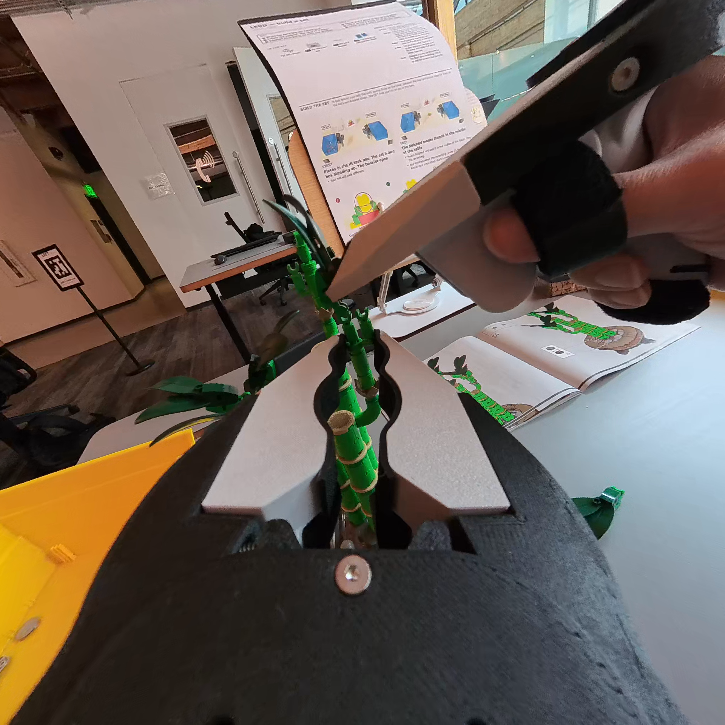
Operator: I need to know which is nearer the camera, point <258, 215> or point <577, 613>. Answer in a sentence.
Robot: From the camera's viewpoint, the closer of point <258, 215> and point <577, 613> is point <577, 613>.
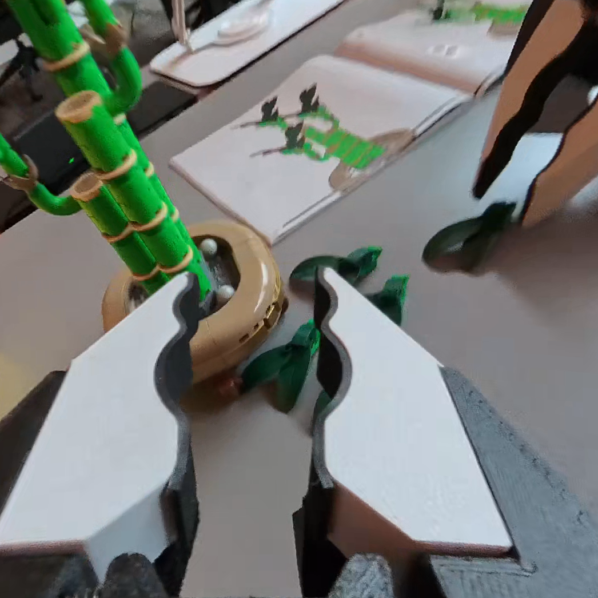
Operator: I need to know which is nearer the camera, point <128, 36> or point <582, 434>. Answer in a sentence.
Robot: From the camera's viewpoint, the closer of point <128, 36> and point <582, 434> is point <582, 434>.
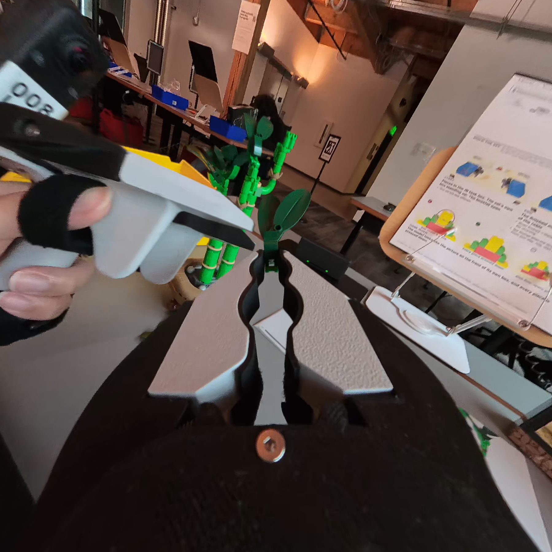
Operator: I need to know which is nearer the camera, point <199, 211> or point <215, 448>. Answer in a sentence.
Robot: From the camera's viewpoint, the closer of point <199, 211> and point <215, 448> is point <215, 448>.
